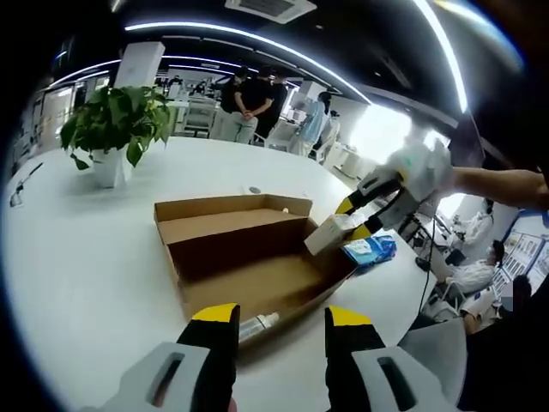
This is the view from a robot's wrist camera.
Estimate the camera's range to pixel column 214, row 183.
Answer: 53.7 centimetres, roughly.
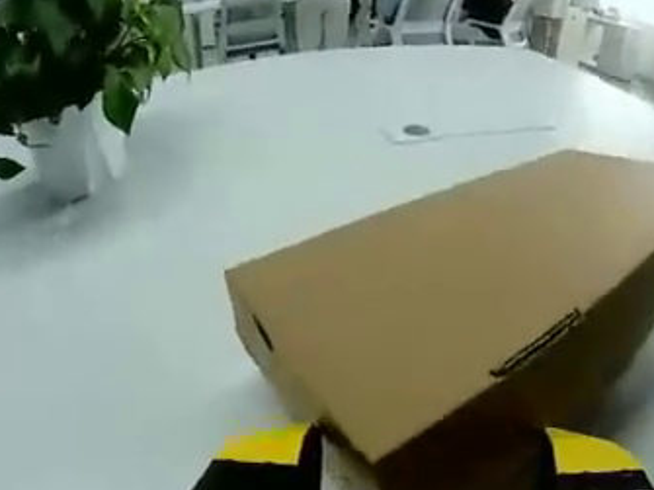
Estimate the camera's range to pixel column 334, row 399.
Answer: 10.5 centimetres, roughly.
